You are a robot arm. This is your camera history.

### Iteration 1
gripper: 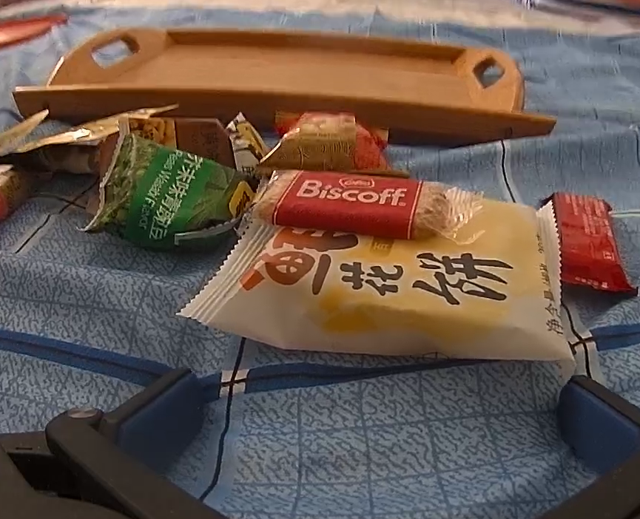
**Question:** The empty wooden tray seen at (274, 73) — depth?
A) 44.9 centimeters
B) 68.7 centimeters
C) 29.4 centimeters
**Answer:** A

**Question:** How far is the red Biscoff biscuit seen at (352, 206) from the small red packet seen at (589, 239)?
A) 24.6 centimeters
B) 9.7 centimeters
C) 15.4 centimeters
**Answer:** B

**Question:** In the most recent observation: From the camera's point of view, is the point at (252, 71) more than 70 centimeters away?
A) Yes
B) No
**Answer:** B

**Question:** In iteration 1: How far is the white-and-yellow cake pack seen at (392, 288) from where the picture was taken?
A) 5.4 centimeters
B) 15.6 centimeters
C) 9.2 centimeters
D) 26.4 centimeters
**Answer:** B


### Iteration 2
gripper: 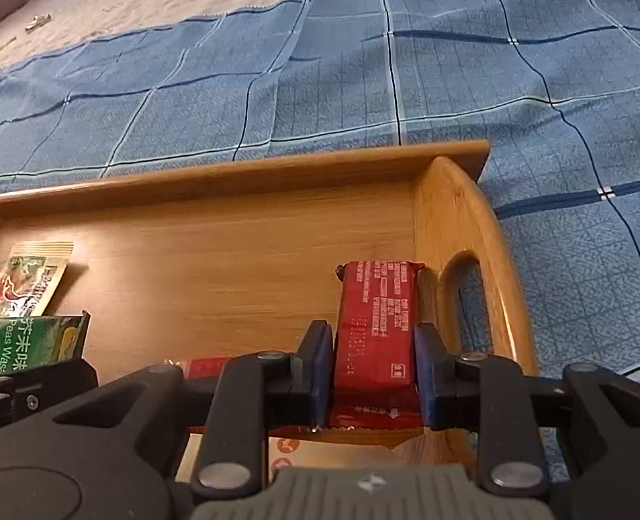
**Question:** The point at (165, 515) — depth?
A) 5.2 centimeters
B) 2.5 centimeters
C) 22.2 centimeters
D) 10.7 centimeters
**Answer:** A

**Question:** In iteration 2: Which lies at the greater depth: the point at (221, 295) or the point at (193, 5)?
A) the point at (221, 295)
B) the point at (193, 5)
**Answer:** B

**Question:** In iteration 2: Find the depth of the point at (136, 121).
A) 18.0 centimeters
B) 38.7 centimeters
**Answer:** B

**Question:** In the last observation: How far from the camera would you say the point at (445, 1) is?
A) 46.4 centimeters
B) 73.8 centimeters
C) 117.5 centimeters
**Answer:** A

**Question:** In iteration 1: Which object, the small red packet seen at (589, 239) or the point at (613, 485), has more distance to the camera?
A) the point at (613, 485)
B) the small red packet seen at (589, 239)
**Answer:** B

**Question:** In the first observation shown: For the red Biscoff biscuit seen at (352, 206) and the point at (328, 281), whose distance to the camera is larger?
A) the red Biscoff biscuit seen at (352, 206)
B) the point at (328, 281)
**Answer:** A

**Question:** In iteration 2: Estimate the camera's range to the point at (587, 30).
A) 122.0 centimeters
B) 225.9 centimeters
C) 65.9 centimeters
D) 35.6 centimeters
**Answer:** D

